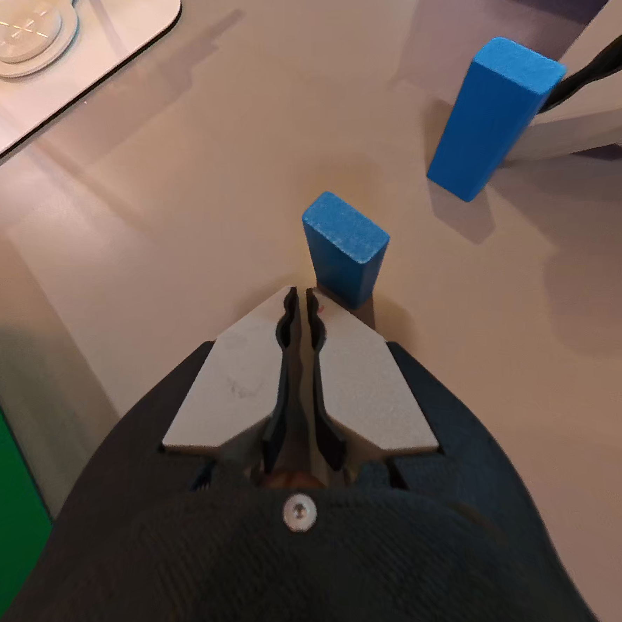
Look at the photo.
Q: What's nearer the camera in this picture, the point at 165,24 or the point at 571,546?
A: point at 571,546
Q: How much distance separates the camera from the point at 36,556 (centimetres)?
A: 12.1
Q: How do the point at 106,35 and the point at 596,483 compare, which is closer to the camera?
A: point at 596,483
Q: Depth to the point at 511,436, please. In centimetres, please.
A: 12.9
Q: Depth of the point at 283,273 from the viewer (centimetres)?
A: 16.1
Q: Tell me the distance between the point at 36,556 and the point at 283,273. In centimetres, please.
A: 17.5
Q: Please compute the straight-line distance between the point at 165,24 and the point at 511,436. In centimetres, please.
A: 35.7
